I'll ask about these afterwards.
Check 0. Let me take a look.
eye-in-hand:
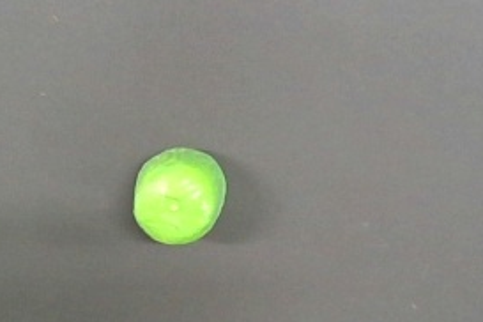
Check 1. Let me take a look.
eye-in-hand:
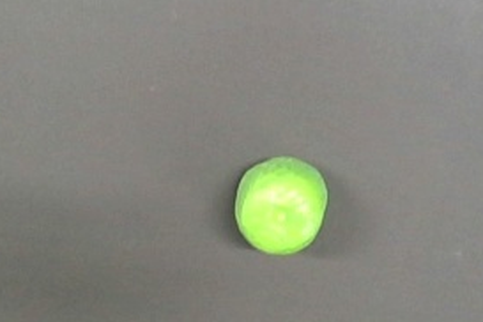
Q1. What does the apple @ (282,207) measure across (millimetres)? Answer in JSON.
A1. {"answer_mm": 68}

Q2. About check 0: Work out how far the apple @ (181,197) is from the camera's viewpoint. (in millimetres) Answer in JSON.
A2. {"answer_mm": 508}

